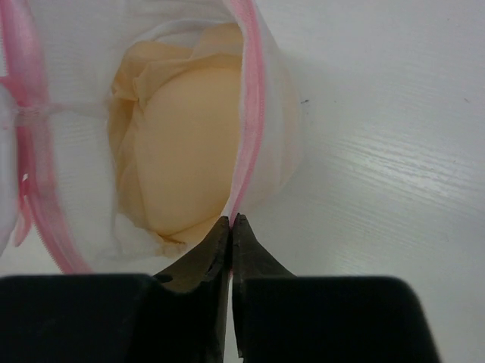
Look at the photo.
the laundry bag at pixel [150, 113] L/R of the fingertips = left
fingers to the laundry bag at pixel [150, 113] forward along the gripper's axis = 4 inches
